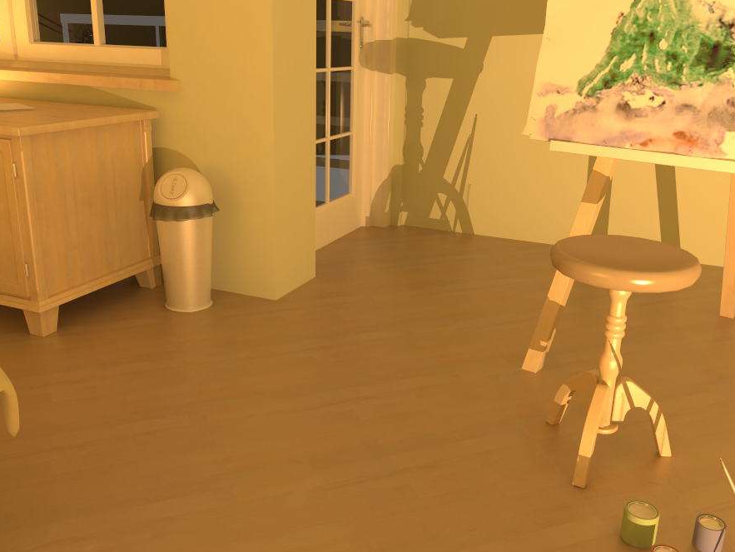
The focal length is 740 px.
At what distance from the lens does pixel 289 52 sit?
278cm

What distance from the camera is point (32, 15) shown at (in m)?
3.27

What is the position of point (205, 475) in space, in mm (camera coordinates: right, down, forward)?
(-393, 484, 1804)

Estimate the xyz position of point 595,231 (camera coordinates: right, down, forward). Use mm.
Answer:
(1173, -227, 3768)

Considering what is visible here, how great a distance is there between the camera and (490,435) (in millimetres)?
2013

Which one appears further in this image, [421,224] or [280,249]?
[421,224]

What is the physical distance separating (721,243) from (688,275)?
215 centimetres

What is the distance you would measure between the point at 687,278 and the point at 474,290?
154 cm

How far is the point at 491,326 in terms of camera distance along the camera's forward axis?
2760mm

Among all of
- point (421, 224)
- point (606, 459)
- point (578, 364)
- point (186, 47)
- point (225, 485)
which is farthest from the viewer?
point (421, 224)

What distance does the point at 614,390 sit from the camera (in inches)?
74.0

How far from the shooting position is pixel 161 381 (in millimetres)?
2273

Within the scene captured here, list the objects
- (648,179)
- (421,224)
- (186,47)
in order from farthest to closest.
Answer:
1. (421,224)
2. (648,179)
3. (186,47)

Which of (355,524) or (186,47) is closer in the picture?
(355,524)

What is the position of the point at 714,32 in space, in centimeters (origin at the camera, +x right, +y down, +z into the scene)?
(94, -66, 196)

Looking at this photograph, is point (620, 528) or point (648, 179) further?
point (648, 179)

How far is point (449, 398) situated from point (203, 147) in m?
1.43

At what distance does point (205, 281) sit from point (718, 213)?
2425 mm

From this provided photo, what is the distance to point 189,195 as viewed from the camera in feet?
8.81

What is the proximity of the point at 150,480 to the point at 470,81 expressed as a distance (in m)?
2.74

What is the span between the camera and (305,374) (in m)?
2.34

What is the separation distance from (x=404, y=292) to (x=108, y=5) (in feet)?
5.66

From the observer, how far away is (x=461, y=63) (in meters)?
3.81
